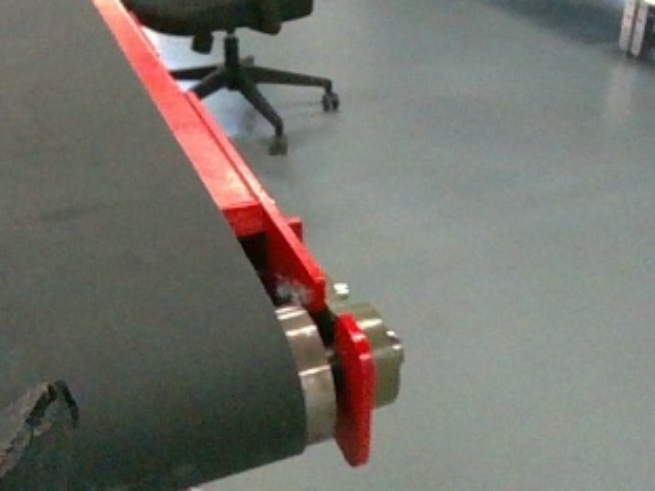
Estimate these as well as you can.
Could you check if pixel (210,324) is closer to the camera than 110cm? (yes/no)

yes

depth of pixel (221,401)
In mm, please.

457mm

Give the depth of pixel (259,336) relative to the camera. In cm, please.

48.0cm

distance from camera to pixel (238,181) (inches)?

24.8in

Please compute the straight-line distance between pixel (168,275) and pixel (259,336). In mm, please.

79mm

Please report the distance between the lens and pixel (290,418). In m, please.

0.473m

